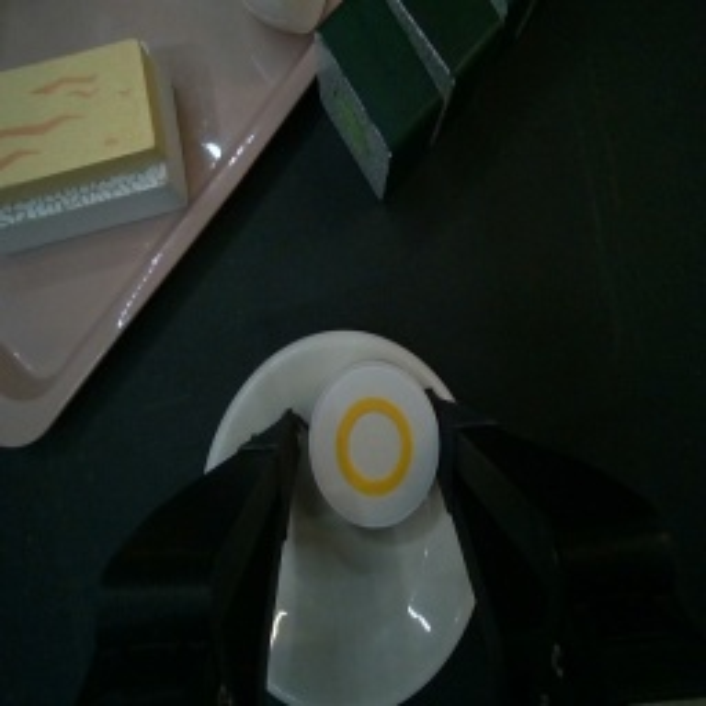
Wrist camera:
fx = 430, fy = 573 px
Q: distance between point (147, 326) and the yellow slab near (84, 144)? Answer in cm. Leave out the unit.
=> 4.7
